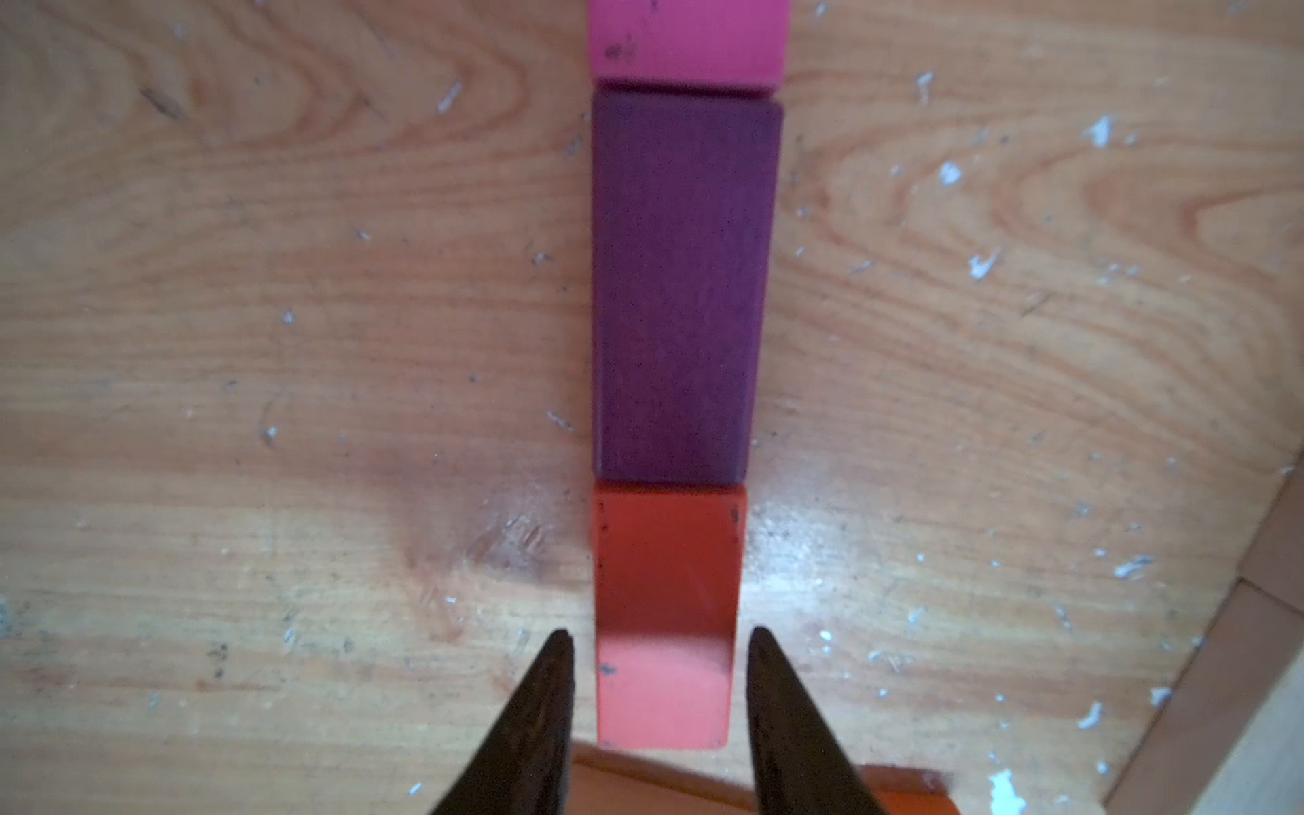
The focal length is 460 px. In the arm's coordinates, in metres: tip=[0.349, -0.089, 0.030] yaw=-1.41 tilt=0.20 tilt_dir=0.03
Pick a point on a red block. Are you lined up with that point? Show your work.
Red block: at (662, 615)
Where the gripper would land: (660, 651)
Offset right in the picture ≈ 0.000 m
Offset up in the picture ≈ 0.012 m
Picture right, in the arm's axes = (cos(yaw), sin(yaw)) = (cos(-1.41), sin(-1.41)) = (0.160, -0.987)
Picture up, in the arm's axes = (-sin(yaw), cos(yaw)) = (0.987, 0.160)
Move = offset right · picture right + offset up · picture up = 0.000 · (0.160, -0.987) + 0.012 · (0.987, 0.160) = (0.012, 0.002) m
Target = tip + move = (0.349, -0.089) + (0.012, 0.002) = (0.361, -0.087) m
Distance to move = √(0.012² + 0.002²) = 0.012 m
Lined up (within 0.02 m)? 0.012 < 0.02, so yes
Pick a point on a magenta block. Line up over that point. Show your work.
Magenta block: at (689, 37)
Where the gripper would land: (660, 651)
Offset right in the picture ≈ 0.004 m
Offset up in the picture ≈ 0.103 m
Picture right, in the arm's axes = (cos(yaw), sin(yaw)) = (cos(-1.41), sin(-1.41)) = (0.160, -0.987)
Picture up, in the arm's axes = (-sin(yaw), cos(yaw)) = (0.987, 0.160)
Move = offset right · picture right + offset up · picture up = 0.004 · (0.160, -0.987) + 0.103 · (0.987, 0.160) = (0.102, 0.013) m
Target = tip + move = (0.349, -0.089) + (0.102, 0.013) = (0.451, -0.076) m
Distance to move = √(0.102² + 0.013²) = 0.103 m
Lined up before the move (within 0.02 m)? 0.103 ≥ 0.02, so no
